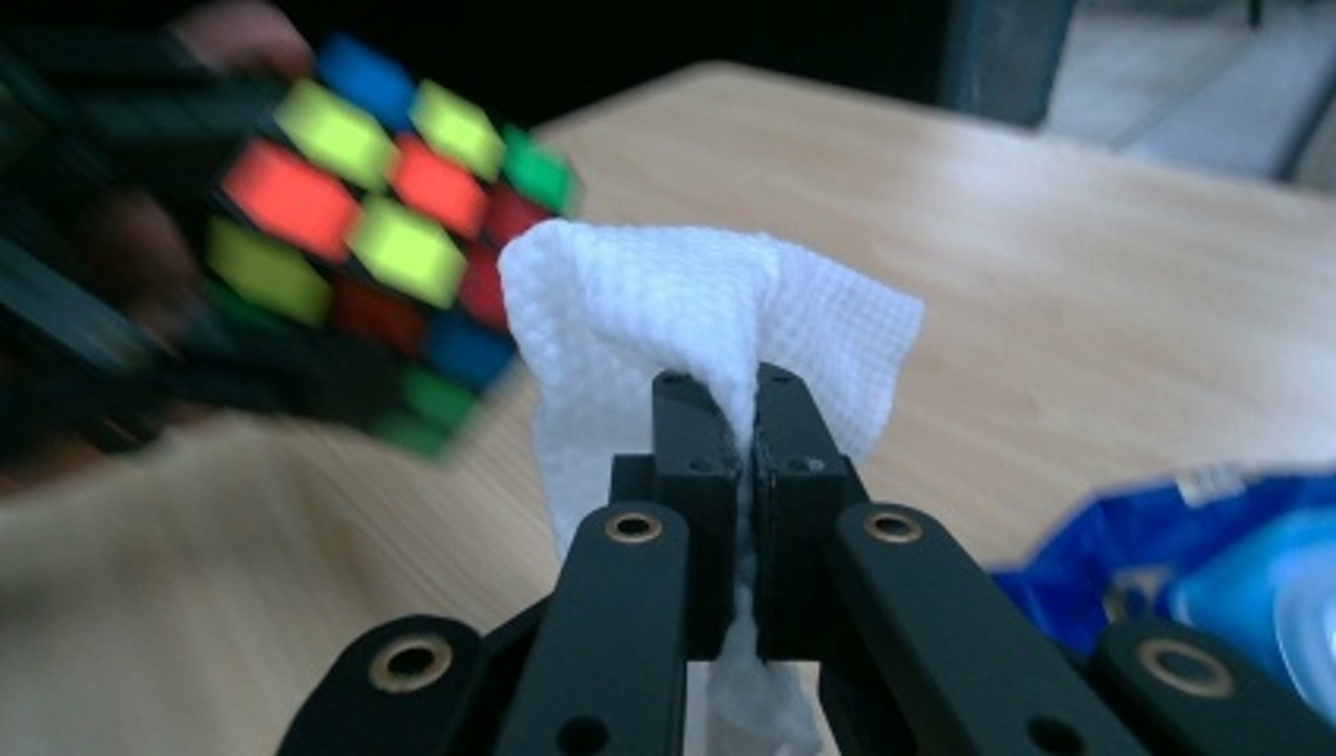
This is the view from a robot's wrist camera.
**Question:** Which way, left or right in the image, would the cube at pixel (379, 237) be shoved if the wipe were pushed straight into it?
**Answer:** Left

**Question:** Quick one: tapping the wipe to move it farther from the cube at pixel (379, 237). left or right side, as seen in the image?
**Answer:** Left

